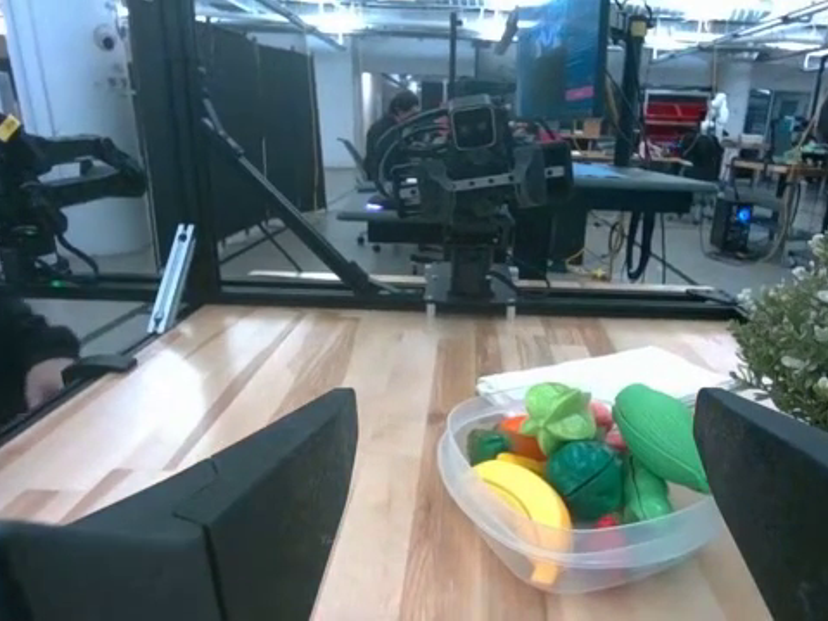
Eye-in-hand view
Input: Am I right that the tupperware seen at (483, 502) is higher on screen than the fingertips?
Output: no
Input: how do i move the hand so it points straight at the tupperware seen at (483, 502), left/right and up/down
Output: 0.6 cm left and 15.9 cm down
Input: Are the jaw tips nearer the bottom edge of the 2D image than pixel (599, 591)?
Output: no
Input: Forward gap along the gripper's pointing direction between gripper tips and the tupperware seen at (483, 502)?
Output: 17.1 cm
